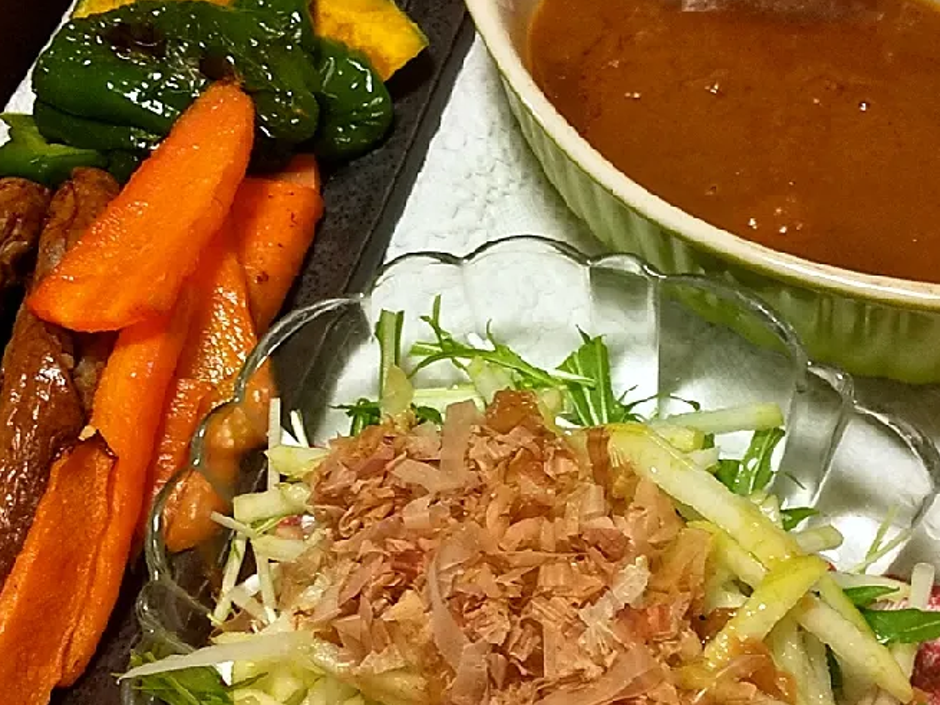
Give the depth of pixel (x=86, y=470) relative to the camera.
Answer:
About 36 centimetres from the camera.
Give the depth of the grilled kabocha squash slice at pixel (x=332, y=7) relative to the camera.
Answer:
About 42 centimetres from the camera.
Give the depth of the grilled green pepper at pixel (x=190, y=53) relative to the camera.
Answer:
About 40 centimetres from the camera.
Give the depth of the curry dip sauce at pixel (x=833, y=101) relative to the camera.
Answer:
About 38 centimetres from the camera.
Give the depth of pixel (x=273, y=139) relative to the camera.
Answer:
About 39 centimetres from the camera.
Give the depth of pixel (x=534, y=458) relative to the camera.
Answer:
About 32 centimetres from the camera.
